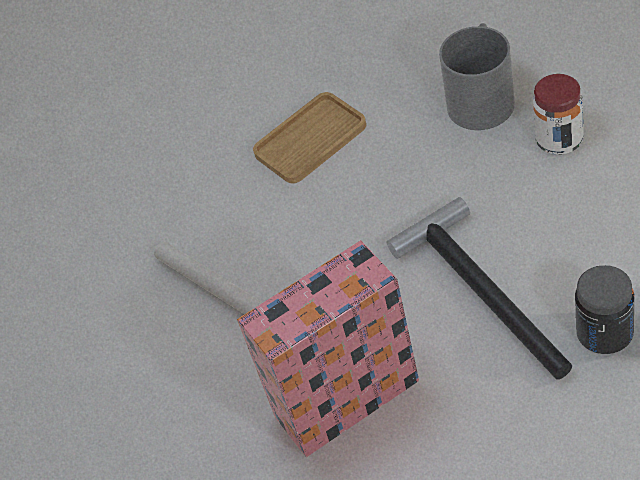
distance camera the jar at (604, 309) 148 centimetres.
Assess if the spot at (270, 386) is at a larger distance from the camera than the spot at (255, 284). (yes/no) No.
How far does the hammer at (478, 280) sit from the jar at (604, 309)? 19 centimetres.
Tell me how far into the scene the tray at (309, 137) sits, measured from the camera. 184 centimetres.
Determine whether the hammer at (478, 280) is located at a distance greater than 400 centimetres from the camera. (yes/no) No.
How much distance separates the camera from the spot at (630, 86)? 180 centimetres.
I'm trying to figure out how much farther back the spot at (298, 120) is than the spot at (349, 370). Any idea? 39 centimetres.
Check which of the spot at (461, 61) and the spot at (578, 324) is farther from the camera. The spot at (461, 61).
